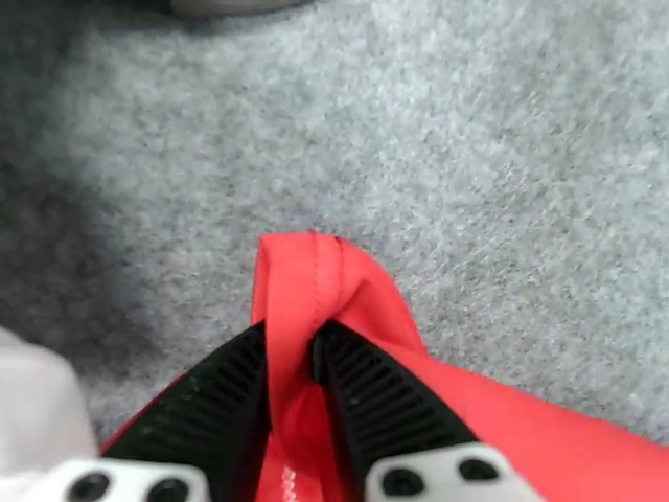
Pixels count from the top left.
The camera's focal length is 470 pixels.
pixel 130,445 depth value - 8 centimeters
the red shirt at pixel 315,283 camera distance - 11 centimeters
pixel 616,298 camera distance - 13 centimeters
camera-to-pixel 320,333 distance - 12 centimeters
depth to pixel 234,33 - 10 centimeters
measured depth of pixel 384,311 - 12 centimeters
